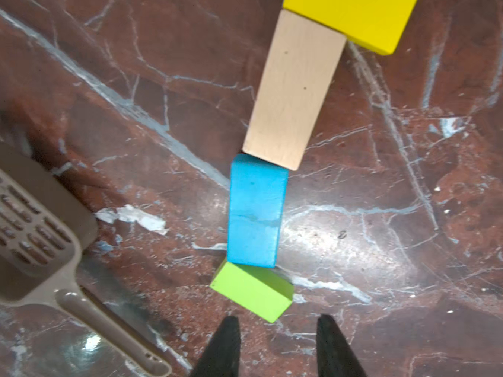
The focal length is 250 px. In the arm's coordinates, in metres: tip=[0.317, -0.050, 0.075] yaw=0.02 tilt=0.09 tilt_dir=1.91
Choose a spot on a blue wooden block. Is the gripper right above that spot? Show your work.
Blue wooden block: at (256, 210)
Spot straight below the gripper: (281, 244)
Error right in the picture ≈ -0.014 m
Error up in the picture ≈ 0.021 m
Picture right, in the arm's axes = (cos(yaw), sin(yaw)) = (cos(0.02), sin(0.02)) = (1.000, 0.020)
Picture up, in the arm's axes = (-sin(yaw), cos(yaw)) = (-0.020, 1.000)
Move = error right * picture right + error up * picture up = -0.014 * (1.000, 0.020) + 0.021 * (-0.020, 1.000) = (-0.014, 0.021) m
Goal = tip + move = (0.317, -0.050) + (-0.014, 0.021) = (0.303, -0.029) m
Length of the move = sqrt((-0.014)^2 + 0.021^2) = 0.025 m
Lined up (within 0.02 m)? 0.025 >= 0.02, so no
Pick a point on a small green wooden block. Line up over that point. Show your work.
Small green wooden block: at (251, 291)
Spot straight below the gripper: (281, 244)
Error right in the picture ≈ -0.019 m
Error up in the picture ≈ -0.035 m
Picture right, in the arm's axes = (cos(yaw), sin(yaw)) = (cos(0.02), sin(0.02)) = (1.000, 0.020)
Picture up, in the arm's axes = (-sin(yaw), cos(yaw)) = (-0.020, 1.000)
Move = error right * picture right + error up * picture up = -0.019 * (1.000, 0.020) + (-0.035) * (-0.020, 1.000) = (-0.018, -0.035) m
Goal = tip + move = (0.317, -0.050) + (-0.018, -0.035) = (0.299, -0.085) m
Length of the move = sqrt((-0.018)^2 + (-0.035)^2) = 0.039 m
Already lined up (within 0.02 m)? 0.039 >= 0.02, so no
